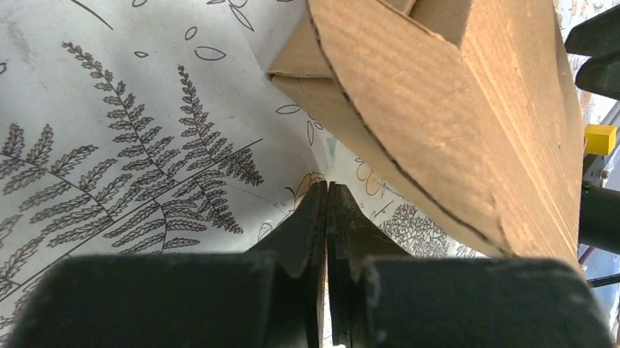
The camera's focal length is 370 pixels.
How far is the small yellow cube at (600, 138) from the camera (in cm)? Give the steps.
Real size ≈ 3.3 cm
Opposite edges: (600, 125), (600, 155)
Size in pixels = 155 - 125 = 30 px
Depth = focal length * real size / size in pixels = 370 * 3.3 / 30 = 40.7 cm
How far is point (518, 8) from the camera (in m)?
0.12
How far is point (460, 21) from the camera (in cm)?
9.0
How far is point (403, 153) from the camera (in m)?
0.07
